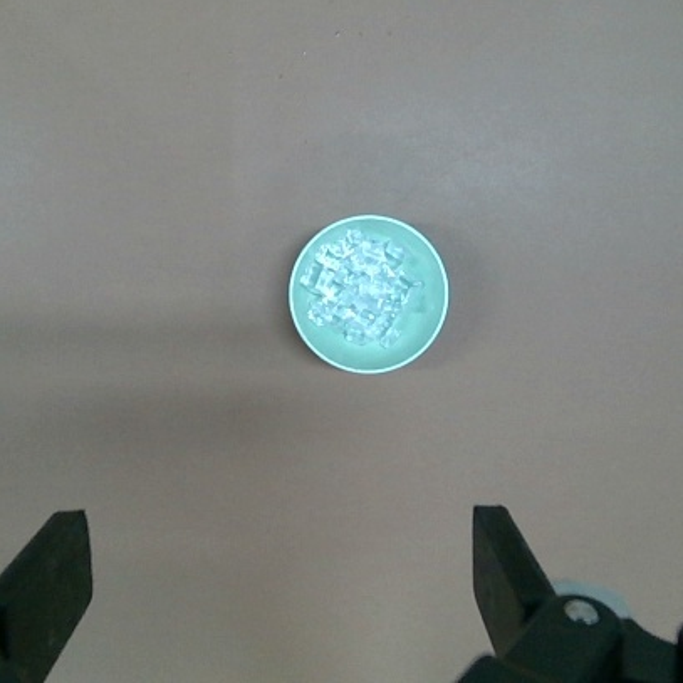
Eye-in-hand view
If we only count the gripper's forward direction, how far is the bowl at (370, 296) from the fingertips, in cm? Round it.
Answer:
~41 cm
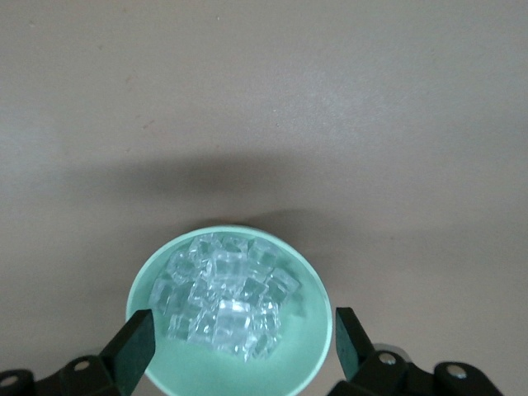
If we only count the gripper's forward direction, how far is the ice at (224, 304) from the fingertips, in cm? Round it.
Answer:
~7 cm
